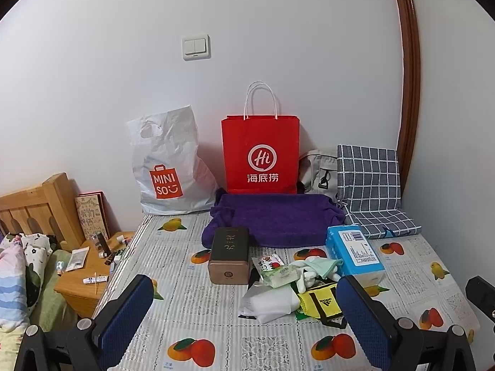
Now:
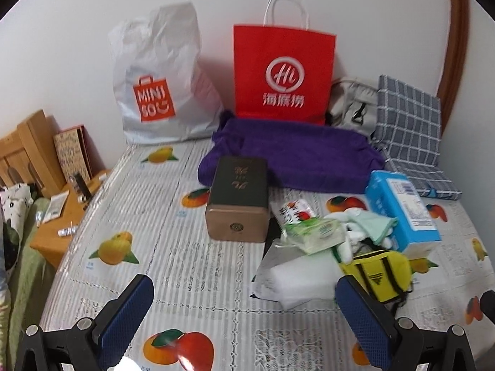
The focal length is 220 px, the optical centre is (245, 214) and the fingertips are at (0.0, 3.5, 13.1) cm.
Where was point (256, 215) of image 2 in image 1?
[240, 266]
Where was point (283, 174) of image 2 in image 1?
[261, 237]
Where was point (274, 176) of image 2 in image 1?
[254, 238]
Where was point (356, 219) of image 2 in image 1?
[309, 264]
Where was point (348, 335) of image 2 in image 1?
[307, 340]
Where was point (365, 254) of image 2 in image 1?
[318, 286]
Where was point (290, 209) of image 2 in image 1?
[266, 261]
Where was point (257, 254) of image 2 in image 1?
[243, 291]
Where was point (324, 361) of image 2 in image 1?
[289, 357]
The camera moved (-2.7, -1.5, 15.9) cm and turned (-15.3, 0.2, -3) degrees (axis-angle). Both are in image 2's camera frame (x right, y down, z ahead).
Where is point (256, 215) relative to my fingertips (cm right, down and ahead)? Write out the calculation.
Same point in image 1: (240, 266)
Lens distortion: too large to triangulate
Estimated depth ≈ 26.8 cm
Right of the camera = (x - centre x) · depth / focal length = (256 - 245) · 26.8 / 220 = 1.3 cm
Down from the camera = (y - centre y) · depth / focal length = (215 - 214) · 26.8 / 220 = 0.1 cm
From the fingertips = (right, down, depth) - fingertips = (1.3, 0.1, 26.8) - (0.0, 3.5, 13.1) = (1.3, -3.4, 13.7) cm
Is that point where the fingertips would close? no
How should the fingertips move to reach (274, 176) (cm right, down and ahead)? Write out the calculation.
Same point in image 1: (254, 238)
Lens distortion: small
Corrected for the turn = (254, 238) rotated by (15.3, -0.2, 3) degrees = (254, 179)
Disparity in x = 254 - 274 = -20 px
Pixels from centre = 254 - 245 = 9 px
Depth = (focal length · move right - pixels from centre · move ahead) / disparity = (220 · (-2.7) - 9 · 15.9) / (-20) = (-594 - 143.1) / (-20) = -737.1 / (-20) = 36.9 cm
Right of the camera ≈ 4.9 cm
Down from the camera ≈ -6.6 cm
From the fingertips = (right, down, depth) - fingertips = (4.9, -6.6, 36.9) - (0.0, 3.5, 13.1) = (4.9, -10.1, 23.8) cm
Is that point where the fingertips would close? no
